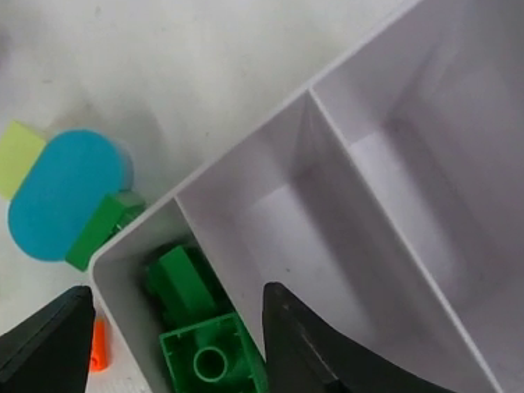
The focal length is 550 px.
Input: The white divided tray seen at 439,194 is where the green brick seen at 213,360 has to end up. Which way does it move, left or right?
a) left
b) right
Output: b) right
Input: Gripper needs clearance from the cyan oval plate seen at 80,166. Right or left?
a) right
b) left
Output: a) right
Input: Would advancing the gripper 3.8 cm along its pointing direction carry the fingertips beyond the point level with the white divided tray seen at 439,194?
a) No
b) Yes
Output: a) No
Input: If the robot picked up the green brick seen at 213,360 and carried it over to the white divided tray seen at 439,194, would it move up or down in the image?
a) up
b) down
Output: a) up
